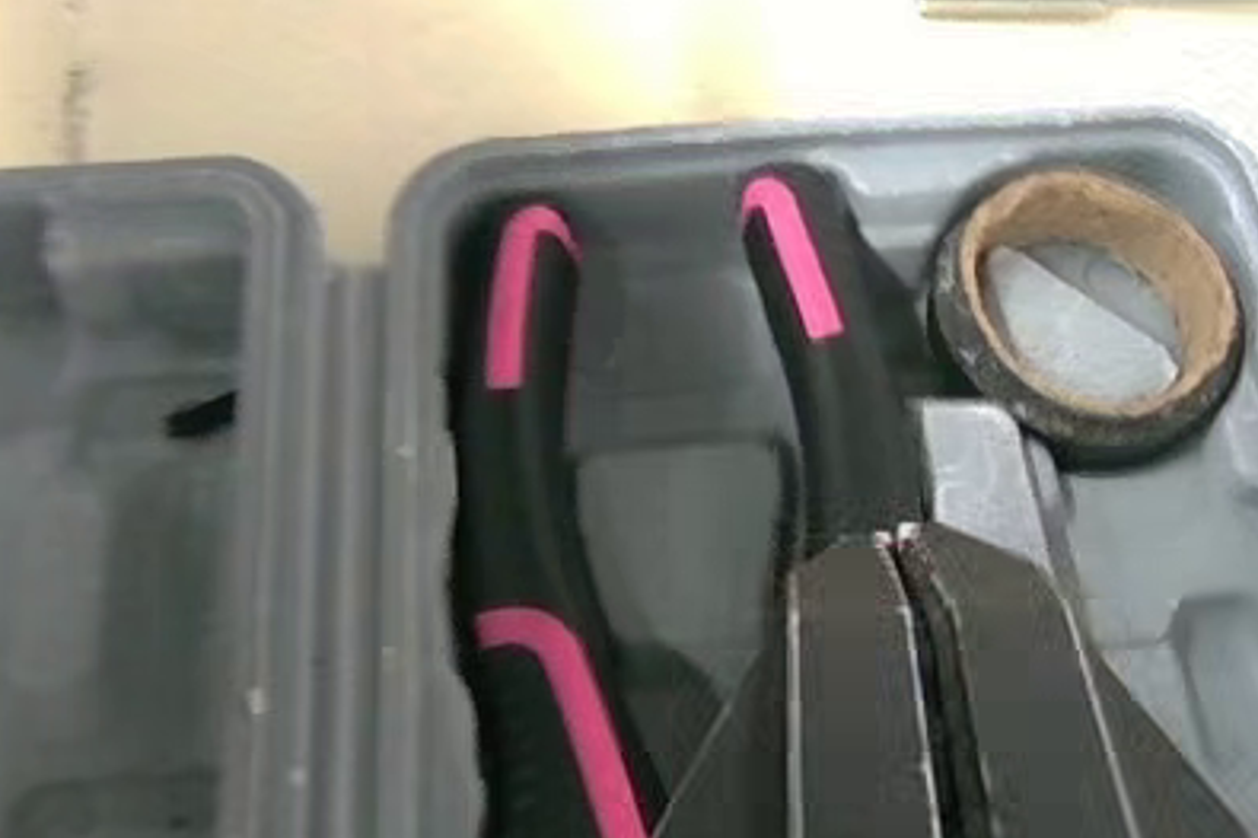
1. How wide do my fingers need to spread to hold the tape roll (m)?
about 0.042 metres
2. Camera-to-tape roll range (m)?
about 0.174 metres
